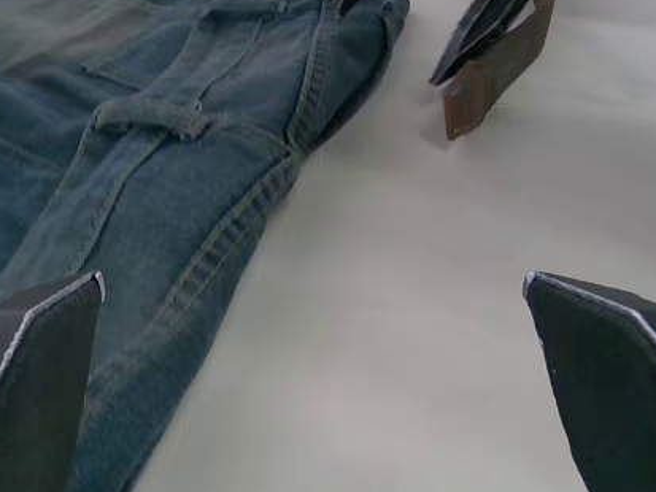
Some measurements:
Is the gap between the camera and the spot at (596, 403) smaller than 8 inches?
(A) Yes
(B) No
A
Quick one: the spot at (509, 24) or the spot at (21, 8), which is farther out from the camera?
(A) the spot at (21, 8)
(B) the spot at (509, 24)
A
Camera-to-spot at (262, 124) range?
(A) 11.3 inches
(B) 40.8 inches
(C) 21.5 inches
(D) 77.7 inches
A
how much behind the spot at (124, 408) is the spot at (458, 38)
(A) 2.9 inches
(B) 4.3 inches
(C) 2.0 inches
B
i need the depth for the spot at (254, 2)
(A) 40.0 inches
(B) 63.8 inches
(C) 25.1 inches
(D) 15.7 inches
D
For the log: distance between the spot at (254, 2) and the spot at (124, 408)?
(A) 7.3 inches
(B) 11.5 inches
B
